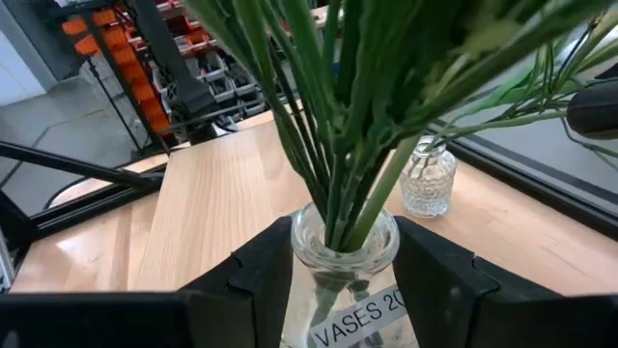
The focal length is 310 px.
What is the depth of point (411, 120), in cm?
6.9
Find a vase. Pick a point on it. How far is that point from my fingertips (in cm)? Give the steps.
Where the fingertips would meet: at (340, 228), depth ≈ 10.9 cm
Vase: at (428, 174), depth ≈ 36.6 cm
Ahead = object depth - fingertip depth = 36.6 - 10.9 = 25.7 cm
Right of the fingertips ≈ 12.8 cm
Down from the fingertips ≈ -1.9 cm
Distance = √(ahead² + right² + down²) = √(25.7² + 12.8² + (-1.9)²) = 28.8 cm
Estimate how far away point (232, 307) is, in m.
0.048
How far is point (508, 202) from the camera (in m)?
0.374
